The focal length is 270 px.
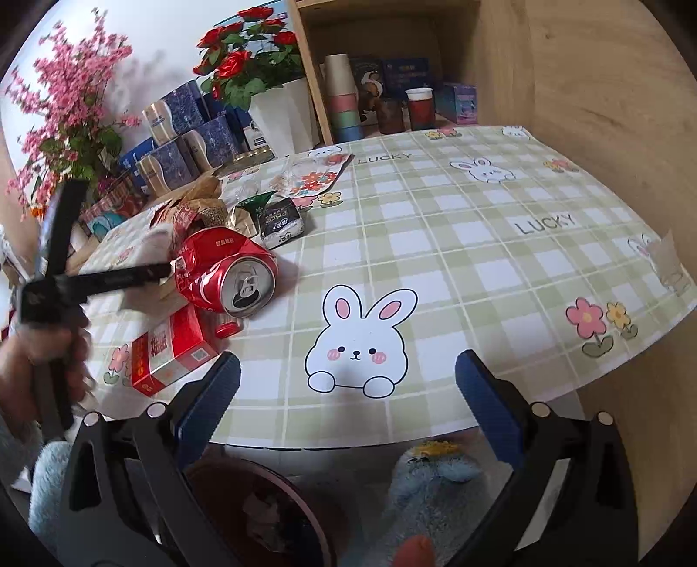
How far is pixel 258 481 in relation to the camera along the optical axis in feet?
0.988

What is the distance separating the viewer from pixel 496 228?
0.787 ft

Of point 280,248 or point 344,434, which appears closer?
point 344,434

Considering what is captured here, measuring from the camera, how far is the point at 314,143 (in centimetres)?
61.2

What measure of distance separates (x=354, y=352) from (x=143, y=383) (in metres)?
0.182

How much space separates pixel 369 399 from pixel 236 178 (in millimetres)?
527

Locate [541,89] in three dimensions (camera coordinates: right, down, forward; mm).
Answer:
(458, -453, 388)

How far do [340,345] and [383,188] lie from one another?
23.1cm

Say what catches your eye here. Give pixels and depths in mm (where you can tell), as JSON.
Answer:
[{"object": "wooden shelf", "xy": [457, 47]}, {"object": "red box", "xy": [170, 353], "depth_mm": 177}, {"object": "dark bin", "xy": [262, 515]}, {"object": "table", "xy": [479, 244], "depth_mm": 229}]

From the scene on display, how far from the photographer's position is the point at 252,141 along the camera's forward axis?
76.9 centimetres

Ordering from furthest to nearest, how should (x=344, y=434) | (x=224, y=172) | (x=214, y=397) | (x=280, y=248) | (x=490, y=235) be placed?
(x=224, y=172) > (x=280, y=248) > (x=490, y=235) > (x=344, y=434) > (x=214, y=397)

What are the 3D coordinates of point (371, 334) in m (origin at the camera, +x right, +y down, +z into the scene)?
(0.016, 0.039, 0.187)

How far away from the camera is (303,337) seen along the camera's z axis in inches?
7.72

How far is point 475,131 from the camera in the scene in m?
0.469

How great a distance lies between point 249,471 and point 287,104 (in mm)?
682

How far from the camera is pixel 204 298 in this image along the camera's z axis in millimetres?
187

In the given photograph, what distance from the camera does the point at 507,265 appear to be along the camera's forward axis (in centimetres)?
20.4

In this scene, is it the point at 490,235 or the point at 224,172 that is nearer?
the point at 490,235
